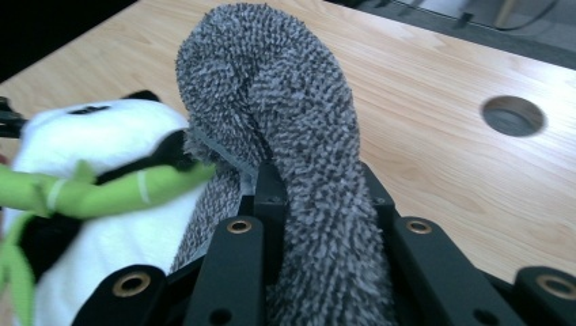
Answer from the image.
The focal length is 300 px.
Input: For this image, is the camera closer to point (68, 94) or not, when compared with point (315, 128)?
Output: no
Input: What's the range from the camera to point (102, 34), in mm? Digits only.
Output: 442
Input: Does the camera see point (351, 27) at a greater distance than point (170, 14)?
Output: no
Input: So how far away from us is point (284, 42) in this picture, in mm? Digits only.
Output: 117
